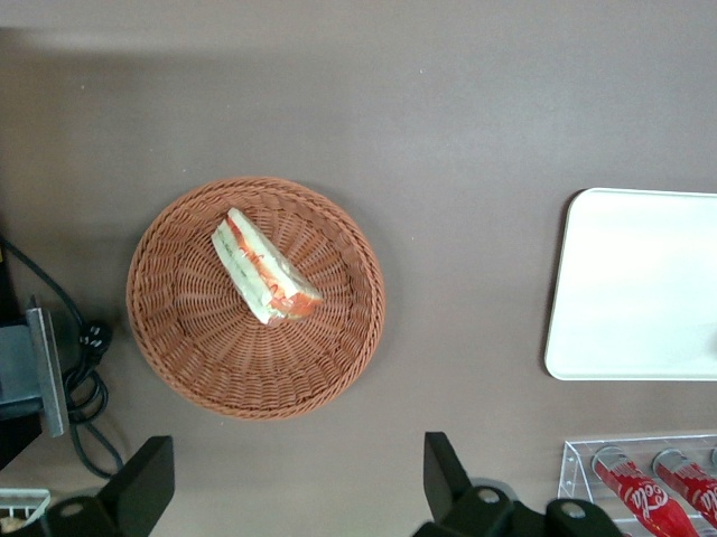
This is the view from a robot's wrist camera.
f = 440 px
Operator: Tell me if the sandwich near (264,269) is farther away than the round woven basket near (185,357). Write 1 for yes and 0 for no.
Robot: 0
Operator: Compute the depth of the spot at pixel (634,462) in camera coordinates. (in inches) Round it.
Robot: 26 inches
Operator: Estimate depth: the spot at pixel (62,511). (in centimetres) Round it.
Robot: 10 centimetres
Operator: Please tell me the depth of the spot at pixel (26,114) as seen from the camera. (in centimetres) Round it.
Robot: 49 centimetres
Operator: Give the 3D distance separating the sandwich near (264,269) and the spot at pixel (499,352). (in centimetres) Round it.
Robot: 35 centimetres
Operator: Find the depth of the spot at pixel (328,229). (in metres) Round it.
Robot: 0.51 metres
